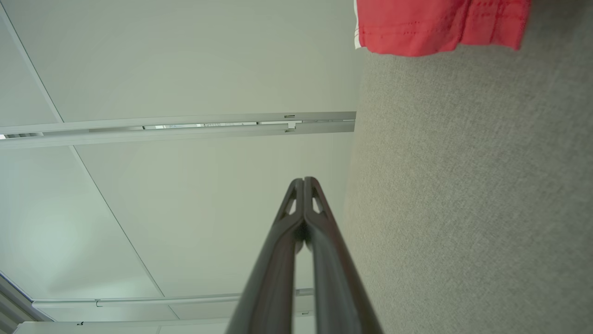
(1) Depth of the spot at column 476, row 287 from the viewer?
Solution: The depth is 162 mm.
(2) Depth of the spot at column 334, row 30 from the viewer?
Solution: The depth is 489 mm.
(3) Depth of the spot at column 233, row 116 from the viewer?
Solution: The depth is 575 mm.
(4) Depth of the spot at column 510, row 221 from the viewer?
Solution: The depth is 133 mm.
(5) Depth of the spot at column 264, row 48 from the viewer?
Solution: The depth is 498 mm.
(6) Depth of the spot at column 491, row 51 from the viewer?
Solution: The depth is 137 mm.
